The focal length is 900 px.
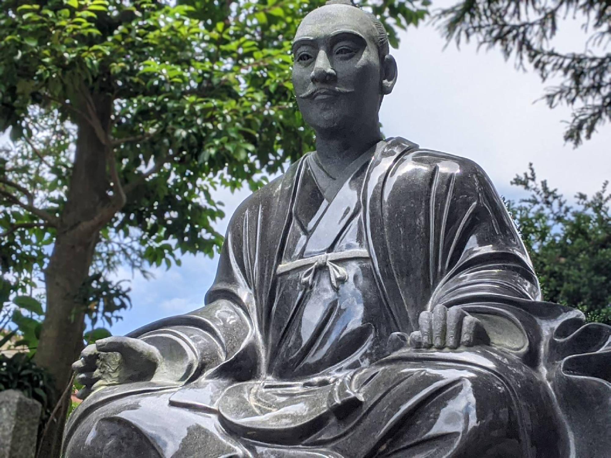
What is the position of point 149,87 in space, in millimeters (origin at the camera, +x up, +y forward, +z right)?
(1190, 7559, -1305)

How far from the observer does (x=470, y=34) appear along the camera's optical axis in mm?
10508

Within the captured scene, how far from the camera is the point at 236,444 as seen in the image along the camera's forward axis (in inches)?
115

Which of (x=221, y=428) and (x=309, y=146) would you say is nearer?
(x=221, y=428)

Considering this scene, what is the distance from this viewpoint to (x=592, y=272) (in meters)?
8.49

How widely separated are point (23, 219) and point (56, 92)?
6.37 feet

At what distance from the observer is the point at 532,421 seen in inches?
112

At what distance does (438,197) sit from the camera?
11.7ft

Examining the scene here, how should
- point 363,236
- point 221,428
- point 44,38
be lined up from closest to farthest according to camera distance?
1. point 221,428
2. point 363,236
3. point 44,38

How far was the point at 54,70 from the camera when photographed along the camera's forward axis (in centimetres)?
722

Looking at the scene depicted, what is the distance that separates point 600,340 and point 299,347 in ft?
3.63

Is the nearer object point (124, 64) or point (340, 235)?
point (340, 235)

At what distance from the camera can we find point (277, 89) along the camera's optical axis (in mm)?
7719

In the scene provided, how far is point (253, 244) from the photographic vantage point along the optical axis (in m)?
3.92

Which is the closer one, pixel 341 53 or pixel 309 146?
pixel 341 53

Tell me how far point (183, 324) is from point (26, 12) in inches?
191

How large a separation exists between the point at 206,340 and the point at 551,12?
8.35m

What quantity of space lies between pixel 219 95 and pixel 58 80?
1.32 m

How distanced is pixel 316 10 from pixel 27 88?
4.16 m

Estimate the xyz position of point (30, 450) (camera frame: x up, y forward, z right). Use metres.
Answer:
(-1.59, 6.48, -1.98)

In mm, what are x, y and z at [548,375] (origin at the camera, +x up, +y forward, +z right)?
(-499, 3066, 826)

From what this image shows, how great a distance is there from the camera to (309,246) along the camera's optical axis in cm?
366

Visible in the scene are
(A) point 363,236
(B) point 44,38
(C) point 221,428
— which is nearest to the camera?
(C) point 221,428
